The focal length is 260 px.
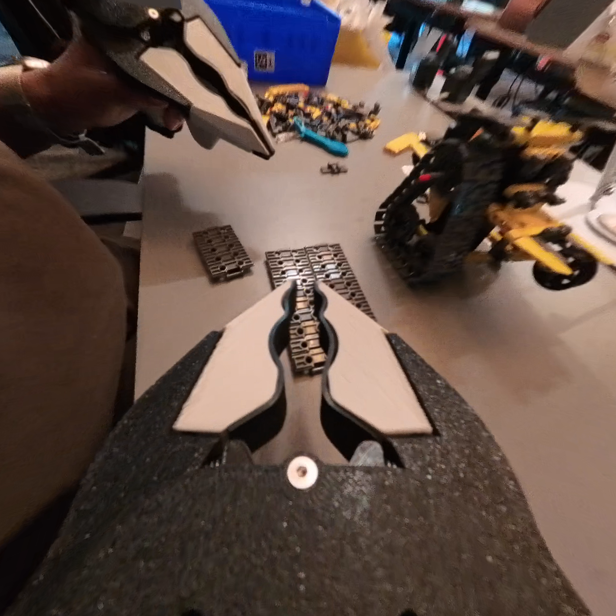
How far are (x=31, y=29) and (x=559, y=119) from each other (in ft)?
4.220

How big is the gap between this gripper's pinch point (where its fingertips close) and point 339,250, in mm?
117

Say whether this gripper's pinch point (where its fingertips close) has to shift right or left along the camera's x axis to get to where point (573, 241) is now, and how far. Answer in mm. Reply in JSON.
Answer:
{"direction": "right", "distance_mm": 205}

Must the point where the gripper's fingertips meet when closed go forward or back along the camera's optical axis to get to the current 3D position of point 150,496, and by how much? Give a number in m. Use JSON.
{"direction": "back", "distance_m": 0.101}

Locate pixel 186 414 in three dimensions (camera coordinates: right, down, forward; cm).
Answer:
(-3.2, 2.8, 6.7)

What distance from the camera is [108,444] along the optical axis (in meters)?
0.061

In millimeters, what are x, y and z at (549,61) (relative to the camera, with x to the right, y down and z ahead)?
(1294, -1320, 1385)

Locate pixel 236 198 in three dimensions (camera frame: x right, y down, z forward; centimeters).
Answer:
(-8.1, -12.5, 29.4)

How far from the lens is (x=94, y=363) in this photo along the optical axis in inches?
6.02

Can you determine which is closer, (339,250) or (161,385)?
(161,385)

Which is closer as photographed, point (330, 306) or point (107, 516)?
point (107, 516)

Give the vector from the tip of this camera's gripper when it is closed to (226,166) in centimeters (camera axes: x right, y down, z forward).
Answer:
(-10.4, -16.5, 17.6)

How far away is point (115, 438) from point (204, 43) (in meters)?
0.270

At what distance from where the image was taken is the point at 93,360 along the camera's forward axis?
6.03 inches

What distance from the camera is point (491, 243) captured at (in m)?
0.279

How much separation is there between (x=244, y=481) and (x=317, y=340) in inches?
5.98

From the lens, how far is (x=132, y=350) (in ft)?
0.621

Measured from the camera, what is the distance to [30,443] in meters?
0.111

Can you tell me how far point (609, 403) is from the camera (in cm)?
20.4

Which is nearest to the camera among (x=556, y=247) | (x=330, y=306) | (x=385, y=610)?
(x=385, y=610)

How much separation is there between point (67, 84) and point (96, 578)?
12.62 inches

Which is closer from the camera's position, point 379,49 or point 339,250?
point 339,250

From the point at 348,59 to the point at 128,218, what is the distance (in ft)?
2.490

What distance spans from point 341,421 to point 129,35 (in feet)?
0.900

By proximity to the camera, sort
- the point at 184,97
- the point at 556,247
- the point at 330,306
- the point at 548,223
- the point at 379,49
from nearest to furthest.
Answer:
the point at 330,306
the point at 184,97
the point at 548,223
the point at 556,247
the point at 379,49

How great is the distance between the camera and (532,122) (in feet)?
0.578

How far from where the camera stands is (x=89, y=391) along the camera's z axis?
0.144 metres
